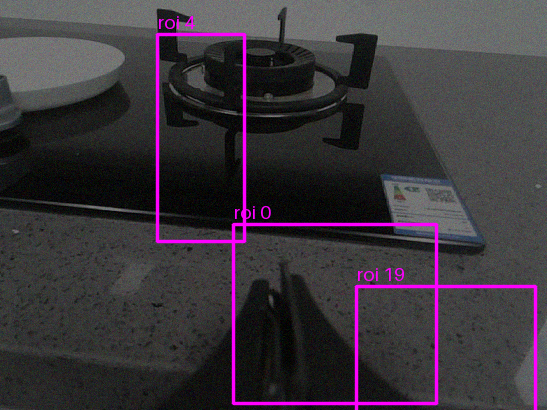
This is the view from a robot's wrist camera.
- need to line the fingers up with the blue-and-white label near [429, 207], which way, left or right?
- right
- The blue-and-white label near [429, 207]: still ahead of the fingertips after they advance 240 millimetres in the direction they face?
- no
